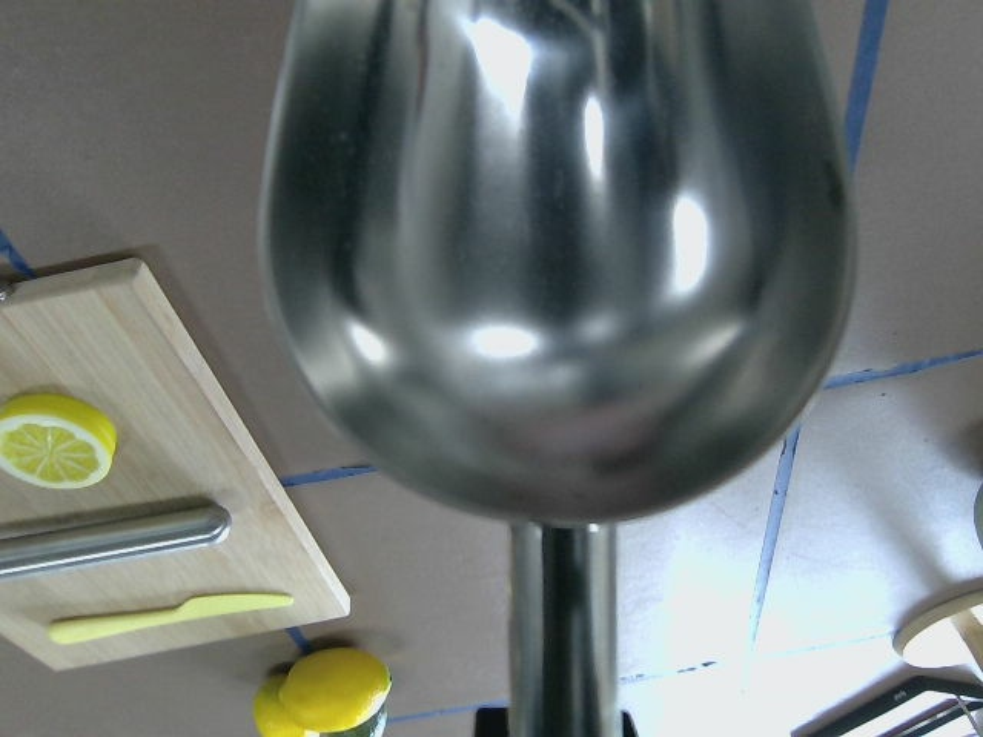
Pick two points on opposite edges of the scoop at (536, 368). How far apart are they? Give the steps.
Physical size ≈ 8.9 cm
Edge pixels: (300, 368), (825, 368)
Size in pixels = 825 − 300 = 525 px
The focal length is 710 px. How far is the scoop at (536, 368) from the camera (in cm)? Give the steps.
Depth = focal length × physical size ÷ size in pixels = 710 × 8.9 ÷ 525 = 12.0 cm
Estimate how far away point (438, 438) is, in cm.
11.4
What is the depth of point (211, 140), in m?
0.300
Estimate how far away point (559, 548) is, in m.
0.107
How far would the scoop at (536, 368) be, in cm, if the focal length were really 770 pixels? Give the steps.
Depth = focal length × physical size ÷ size in pixels = 770 × 8.9 ÷ 525 = 13.1 cm
